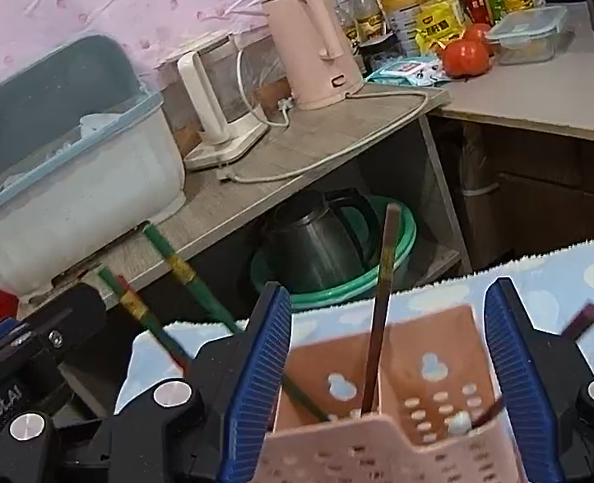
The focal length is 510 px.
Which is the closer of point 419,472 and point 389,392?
point 419,472

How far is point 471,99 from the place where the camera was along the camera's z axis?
809mm

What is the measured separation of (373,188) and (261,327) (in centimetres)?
100.2

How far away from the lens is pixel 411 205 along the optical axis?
3.363ft

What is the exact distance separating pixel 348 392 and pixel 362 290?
0.57 metres

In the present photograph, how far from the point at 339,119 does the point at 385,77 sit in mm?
171

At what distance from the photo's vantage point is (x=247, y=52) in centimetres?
103.9

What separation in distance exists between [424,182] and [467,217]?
16.3 centimetres

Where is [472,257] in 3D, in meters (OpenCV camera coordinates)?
(0.391, 0.042, 1.102)

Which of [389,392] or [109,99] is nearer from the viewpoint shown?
[389,392]

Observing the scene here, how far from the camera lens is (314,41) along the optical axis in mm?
927

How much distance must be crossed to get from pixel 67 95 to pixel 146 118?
24.2 cm

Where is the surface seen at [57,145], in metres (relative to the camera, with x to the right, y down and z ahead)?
(-0.459, -0.163, 0.878)

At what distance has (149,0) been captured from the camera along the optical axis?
90.4 cm

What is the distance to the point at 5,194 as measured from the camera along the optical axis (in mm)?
654

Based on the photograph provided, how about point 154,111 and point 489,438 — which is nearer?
point 489,438

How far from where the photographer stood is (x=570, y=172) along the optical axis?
796 millimetres

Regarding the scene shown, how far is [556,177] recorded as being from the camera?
2.756ft

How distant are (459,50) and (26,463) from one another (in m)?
0.97

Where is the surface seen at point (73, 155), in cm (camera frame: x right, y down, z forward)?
(-32.9, -11.2, 68.7)

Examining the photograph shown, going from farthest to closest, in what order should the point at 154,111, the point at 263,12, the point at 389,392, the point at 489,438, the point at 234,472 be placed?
the point at 263,12
the point at 154,111
the point at 389,392
the point at 489,438
the point at 234,472

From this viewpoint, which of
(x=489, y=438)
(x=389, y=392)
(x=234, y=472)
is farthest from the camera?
(x=389, y=392)

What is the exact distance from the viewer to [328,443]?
248 mm
